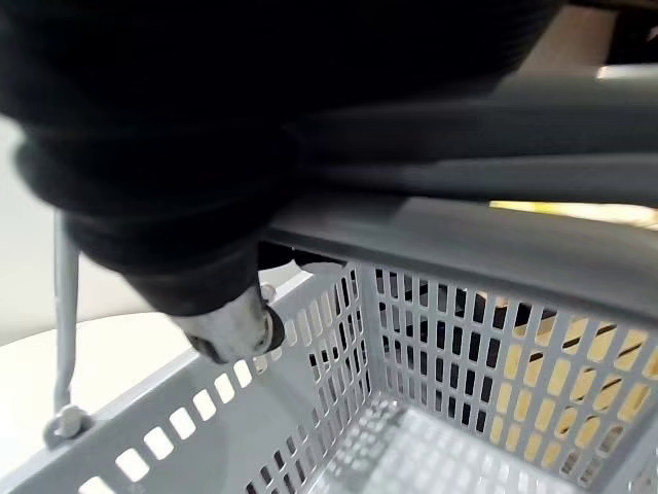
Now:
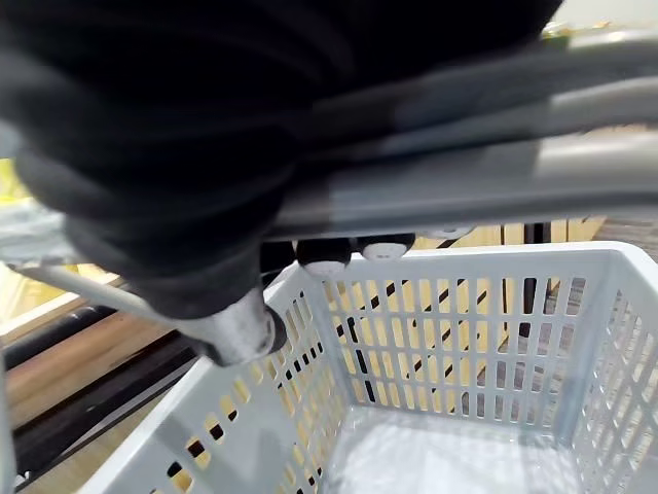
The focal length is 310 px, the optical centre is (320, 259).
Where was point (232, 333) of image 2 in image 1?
on the gripper
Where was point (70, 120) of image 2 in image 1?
on the gripper
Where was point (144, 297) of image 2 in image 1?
on the gripper
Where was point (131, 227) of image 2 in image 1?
on the gripper
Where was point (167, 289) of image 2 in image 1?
on the gripper
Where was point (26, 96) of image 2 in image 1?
on the gripper
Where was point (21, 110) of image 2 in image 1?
on the gripper
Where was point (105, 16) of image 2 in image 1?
on the gripper
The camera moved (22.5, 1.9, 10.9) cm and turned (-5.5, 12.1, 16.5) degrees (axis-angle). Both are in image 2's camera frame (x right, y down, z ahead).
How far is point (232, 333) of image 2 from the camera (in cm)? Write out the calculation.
Same point in image 1: it moves with the camera, so can't triangulate
Depth by eye ≈ 8.3 cm
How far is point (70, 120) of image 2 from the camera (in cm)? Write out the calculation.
Same point in image 1: it moves with the camera, so can't triangulate
Depth by eye ≈ 4.2 cm
